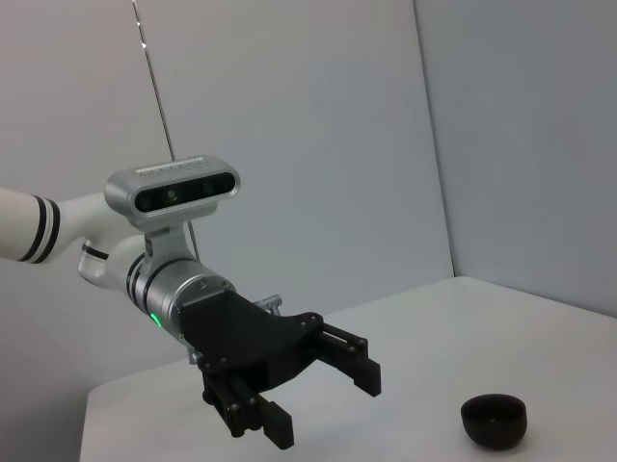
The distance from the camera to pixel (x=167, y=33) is 761 mm.
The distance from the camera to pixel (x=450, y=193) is 923 mm.
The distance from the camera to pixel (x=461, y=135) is 853 mm.
